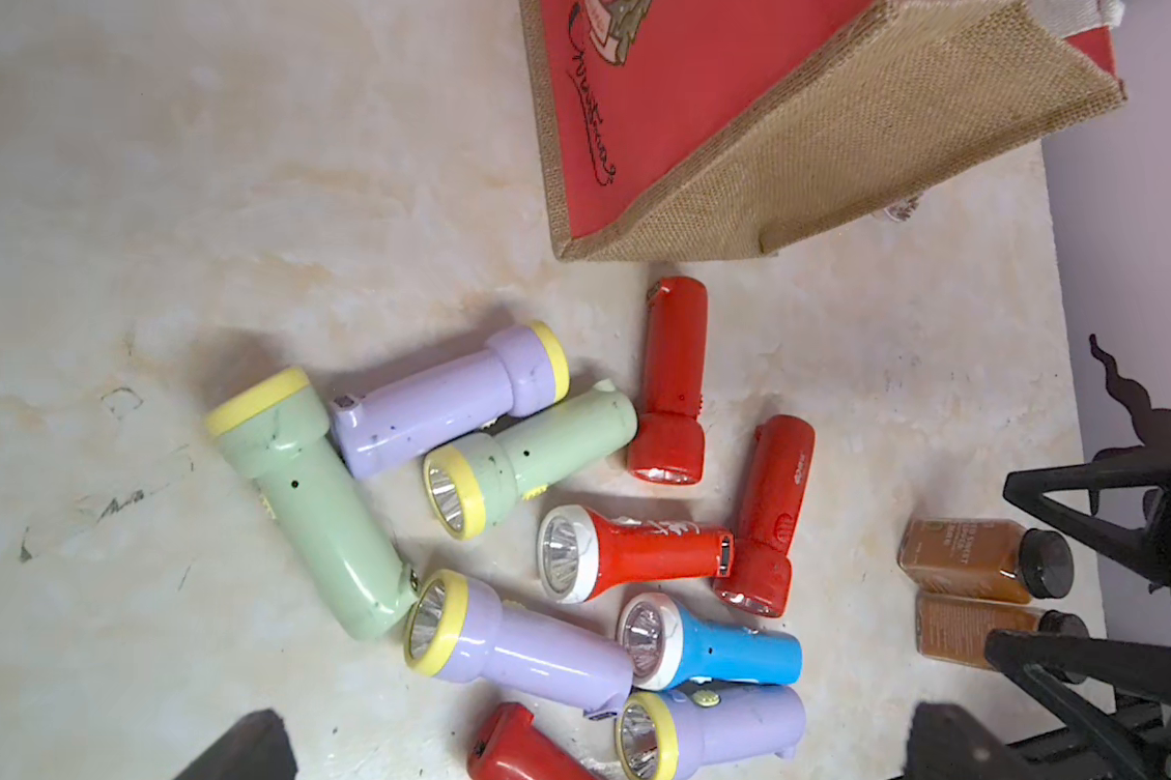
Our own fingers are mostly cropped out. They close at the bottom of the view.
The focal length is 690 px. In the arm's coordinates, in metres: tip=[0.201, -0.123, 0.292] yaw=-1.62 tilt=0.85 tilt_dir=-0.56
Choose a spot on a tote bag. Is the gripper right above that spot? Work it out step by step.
Tote bag: at (722, 47)
Spot straight below the gripper: (307, 612)
Error right in the picture ≈ 0.127 m
Error up in the picture ≈ 0.227 m
Picture right, in the arm's axes = (cos(yaw), sin(yaw)) = (cos(-1.62), sin(-1.62)) = (-0.049, -0.999)
Picture up, in the arm's axes = (-sin(yaw), cos(yaw)) = (0.999, -0.049)
Move = error right * picture right + error up * picture up = 0.127 * (-0.049, -0.999) + 0.227 * (0.999, -0.049) = (0.221, -0.138) m
New position = tip + move = (0.201, -0.123) + (0.221, -0.138) = (0.422, -0.261) m
Distance to move = sqrt(0.221^2 + (-0.138)^2) = 0.261 m
Lined up (within 0.02 m)? 0.261 >= 0.02, so no
